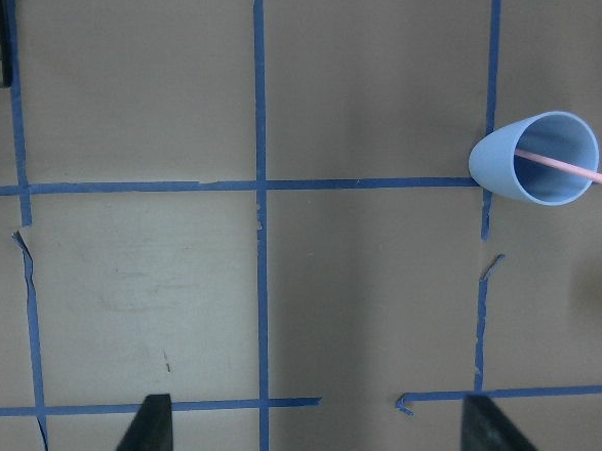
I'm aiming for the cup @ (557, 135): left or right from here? Right
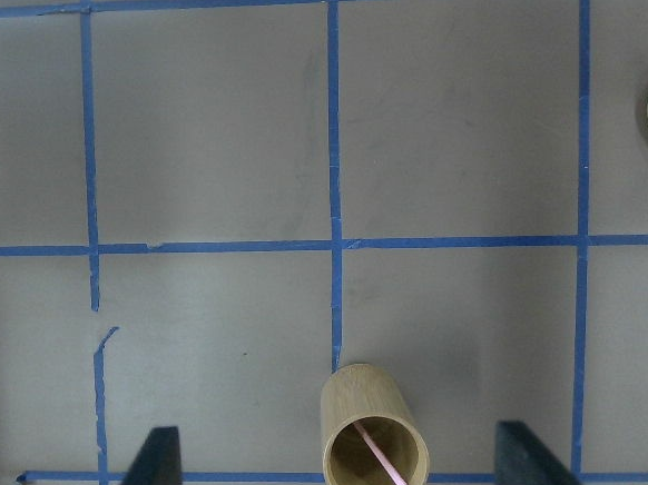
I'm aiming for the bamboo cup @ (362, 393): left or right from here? Right
